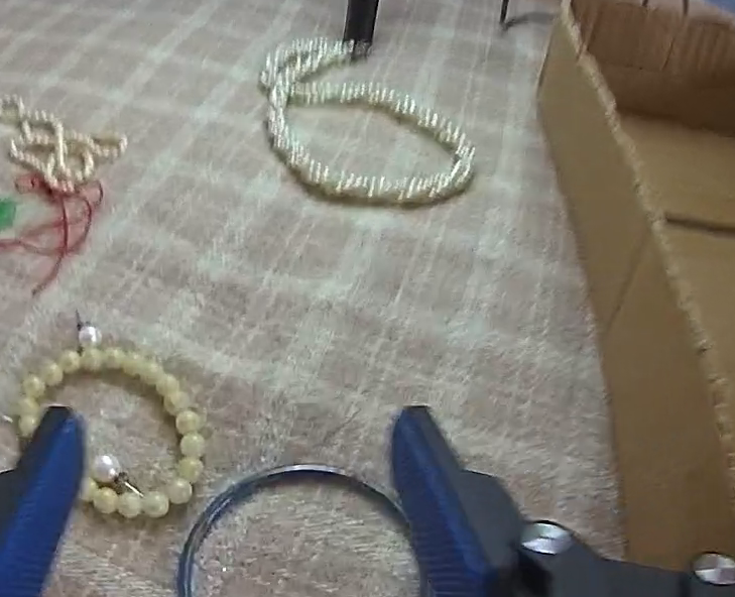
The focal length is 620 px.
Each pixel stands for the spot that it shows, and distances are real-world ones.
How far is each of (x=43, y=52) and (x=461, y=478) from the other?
329mm

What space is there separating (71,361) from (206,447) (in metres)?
0.056

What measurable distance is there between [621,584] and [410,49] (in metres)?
0.301

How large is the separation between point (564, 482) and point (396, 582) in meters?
0.061

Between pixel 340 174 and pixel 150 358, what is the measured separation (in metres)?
0.108

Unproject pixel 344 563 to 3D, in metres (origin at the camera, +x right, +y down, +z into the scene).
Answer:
(-0.004, 0.074, 0.164)

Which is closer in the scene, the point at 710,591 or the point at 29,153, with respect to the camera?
the point at 710,591

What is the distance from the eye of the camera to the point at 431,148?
272mm

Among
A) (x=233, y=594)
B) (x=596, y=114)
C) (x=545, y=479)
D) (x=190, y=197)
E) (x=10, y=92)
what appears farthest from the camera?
(x=10, y=92)

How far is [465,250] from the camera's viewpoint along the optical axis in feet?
0.776

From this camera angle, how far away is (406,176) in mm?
260

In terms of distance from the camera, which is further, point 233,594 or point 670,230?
point 670,230

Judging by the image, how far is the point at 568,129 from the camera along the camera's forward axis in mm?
244

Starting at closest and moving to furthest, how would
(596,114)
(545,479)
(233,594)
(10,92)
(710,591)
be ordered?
(710,591) < (233,594) < (545,479) < (596,114) < (10,92)

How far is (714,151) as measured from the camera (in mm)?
290

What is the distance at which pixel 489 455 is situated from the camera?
18.7 cm

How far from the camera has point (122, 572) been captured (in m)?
0.153

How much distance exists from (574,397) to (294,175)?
5.56 inches

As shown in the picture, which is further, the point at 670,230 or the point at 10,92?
the point at 10,92

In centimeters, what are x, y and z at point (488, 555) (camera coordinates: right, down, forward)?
(1.8, 3.5, 7.9)

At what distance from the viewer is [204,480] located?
0.572 ft

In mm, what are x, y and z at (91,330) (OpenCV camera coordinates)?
(-93, 12, 196)

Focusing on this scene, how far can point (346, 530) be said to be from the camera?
0.170m
